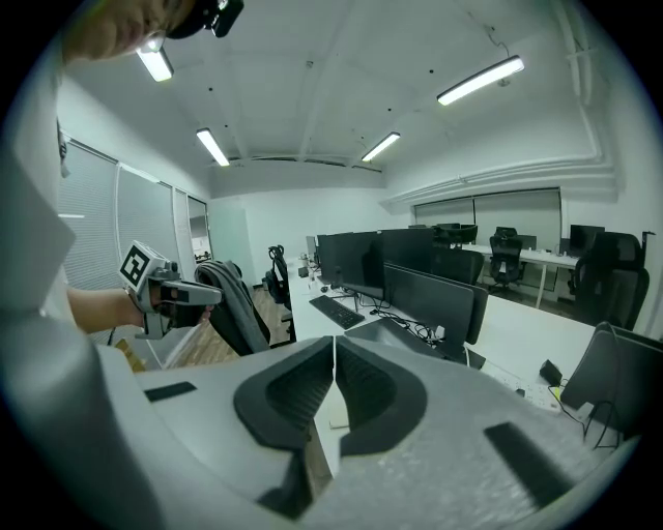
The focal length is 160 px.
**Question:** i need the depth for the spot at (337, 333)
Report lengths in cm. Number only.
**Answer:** 72.6

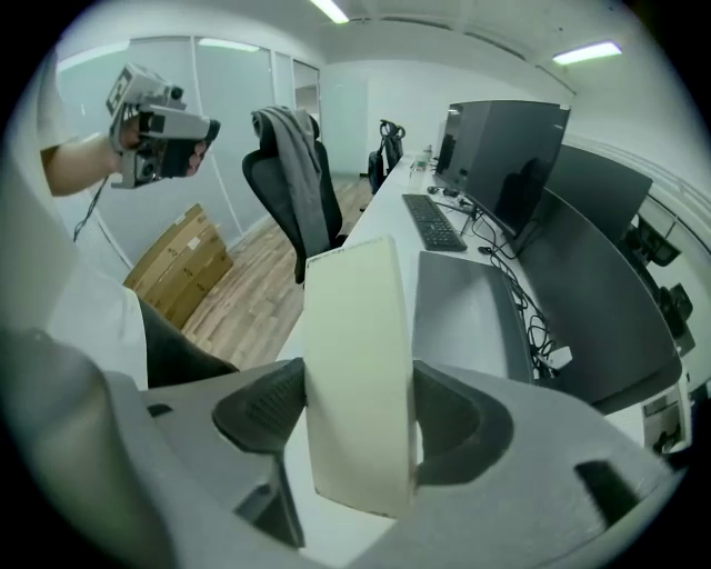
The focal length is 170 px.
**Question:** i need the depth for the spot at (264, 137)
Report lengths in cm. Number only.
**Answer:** 43.0

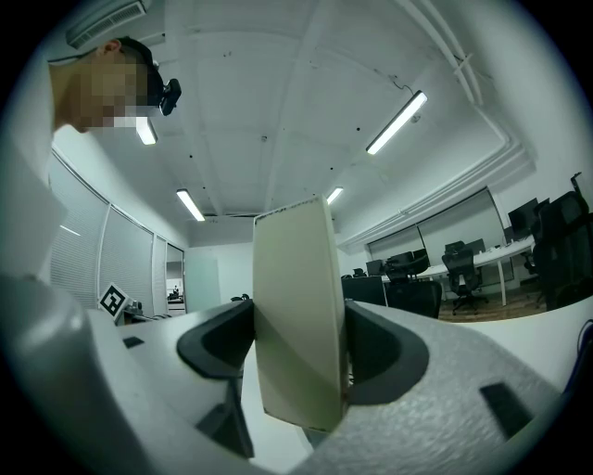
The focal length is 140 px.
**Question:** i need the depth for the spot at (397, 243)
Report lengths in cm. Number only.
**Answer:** 324.1

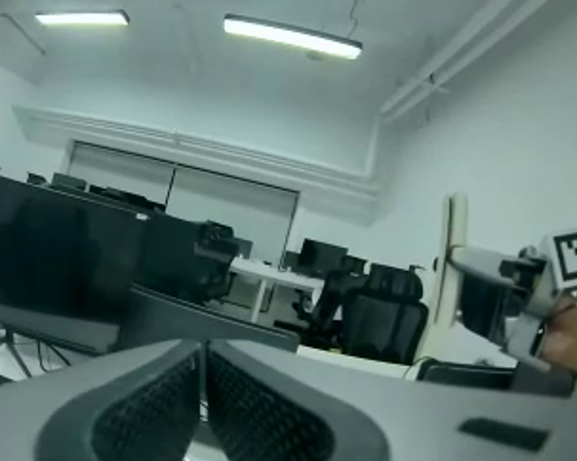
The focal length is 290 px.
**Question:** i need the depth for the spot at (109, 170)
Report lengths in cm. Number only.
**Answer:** 355.7

